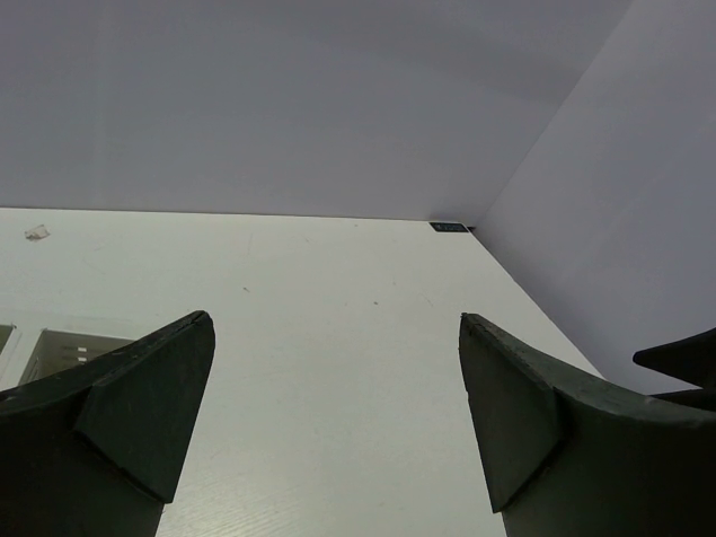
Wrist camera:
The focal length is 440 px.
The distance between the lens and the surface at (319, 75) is 0.631 m.
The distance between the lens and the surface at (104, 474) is 0.085 m.
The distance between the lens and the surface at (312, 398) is 0.528 m.
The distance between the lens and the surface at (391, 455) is 0.513 m.
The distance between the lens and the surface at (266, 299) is 0.617 m.
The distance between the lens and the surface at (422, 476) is 0.508 m.
